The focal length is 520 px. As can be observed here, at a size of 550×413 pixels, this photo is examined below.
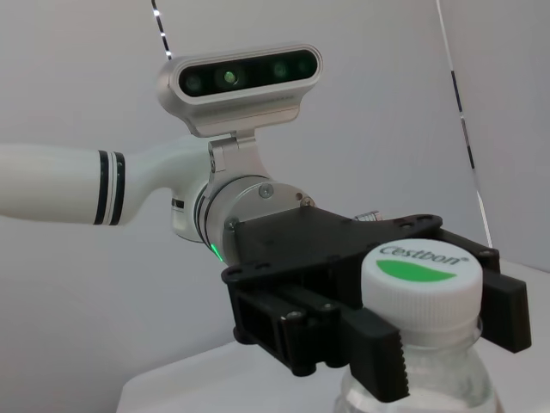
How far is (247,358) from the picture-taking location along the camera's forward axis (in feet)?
2.281

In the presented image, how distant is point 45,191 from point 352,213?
1.674ft

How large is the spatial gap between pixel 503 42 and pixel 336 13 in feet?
0.751

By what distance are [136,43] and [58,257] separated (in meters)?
0.307

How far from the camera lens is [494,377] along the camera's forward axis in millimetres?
505

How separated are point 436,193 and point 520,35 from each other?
0.859 feet

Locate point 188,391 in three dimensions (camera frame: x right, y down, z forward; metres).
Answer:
(-0.114, 0.226, 0.648)

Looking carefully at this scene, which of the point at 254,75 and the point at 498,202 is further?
the point at 498,202

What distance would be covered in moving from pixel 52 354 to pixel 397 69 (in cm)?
63.7

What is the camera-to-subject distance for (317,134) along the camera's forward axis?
30.16 inches

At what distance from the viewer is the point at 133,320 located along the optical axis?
73.9 centimetres

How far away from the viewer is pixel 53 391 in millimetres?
725

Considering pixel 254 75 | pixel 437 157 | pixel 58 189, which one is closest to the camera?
pixel 254 75

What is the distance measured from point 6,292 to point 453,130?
68.2cm

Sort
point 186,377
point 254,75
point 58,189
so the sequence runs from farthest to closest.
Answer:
point 186,377, point 58,189, point 254,75

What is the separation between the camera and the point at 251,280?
0.189 m

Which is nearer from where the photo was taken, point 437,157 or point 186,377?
point 186,377

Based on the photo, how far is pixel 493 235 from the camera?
0.828 m

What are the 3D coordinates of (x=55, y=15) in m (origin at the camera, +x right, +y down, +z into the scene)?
(-0.292, -0.249, 0.680)

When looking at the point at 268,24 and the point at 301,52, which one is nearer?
the point at 301,52

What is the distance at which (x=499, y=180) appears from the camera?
771 millimetres

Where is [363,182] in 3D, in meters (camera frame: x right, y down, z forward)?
(0.125, -0.038, 0.790)

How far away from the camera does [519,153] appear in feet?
2.331
